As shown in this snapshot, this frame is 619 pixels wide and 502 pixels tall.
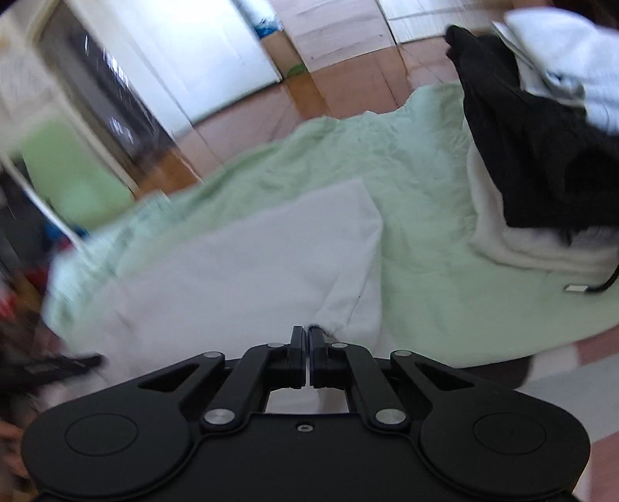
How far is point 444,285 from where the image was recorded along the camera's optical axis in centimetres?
22.8

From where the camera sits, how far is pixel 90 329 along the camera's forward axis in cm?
40.5

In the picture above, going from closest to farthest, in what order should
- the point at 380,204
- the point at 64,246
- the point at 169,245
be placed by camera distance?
1. the point at 380,204
2. the point at 169,245
3. the point at 64,246

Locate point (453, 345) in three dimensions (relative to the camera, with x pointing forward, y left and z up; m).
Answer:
(0.195, -0.112, -0.072)

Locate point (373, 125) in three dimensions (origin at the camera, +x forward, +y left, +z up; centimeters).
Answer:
(41.6, -10.1, 19.8)

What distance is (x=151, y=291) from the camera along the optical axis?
1.281 ft

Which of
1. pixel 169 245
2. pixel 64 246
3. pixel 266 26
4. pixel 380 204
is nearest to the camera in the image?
pixel 380 204

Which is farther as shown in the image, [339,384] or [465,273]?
[465,273]

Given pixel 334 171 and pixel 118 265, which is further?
pixel 118 265

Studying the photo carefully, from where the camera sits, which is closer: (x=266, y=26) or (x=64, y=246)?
(x=64, y=246)

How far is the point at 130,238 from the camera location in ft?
1.887

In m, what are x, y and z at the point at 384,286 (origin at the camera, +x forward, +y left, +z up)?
(0.254, -0.068, -0.032)

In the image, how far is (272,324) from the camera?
24.6 cm

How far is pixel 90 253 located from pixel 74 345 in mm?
253

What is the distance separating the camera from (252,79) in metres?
1.274

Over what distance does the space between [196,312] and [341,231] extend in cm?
19.5

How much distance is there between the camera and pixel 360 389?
0.066 meters

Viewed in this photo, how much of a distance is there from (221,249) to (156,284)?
0.129 metres

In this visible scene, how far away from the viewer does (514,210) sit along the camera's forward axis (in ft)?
0.565

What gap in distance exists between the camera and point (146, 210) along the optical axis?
1.976 feet

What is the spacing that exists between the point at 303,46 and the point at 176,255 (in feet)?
3.836

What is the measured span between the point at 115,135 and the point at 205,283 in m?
2.604

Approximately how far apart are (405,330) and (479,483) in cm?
19.8
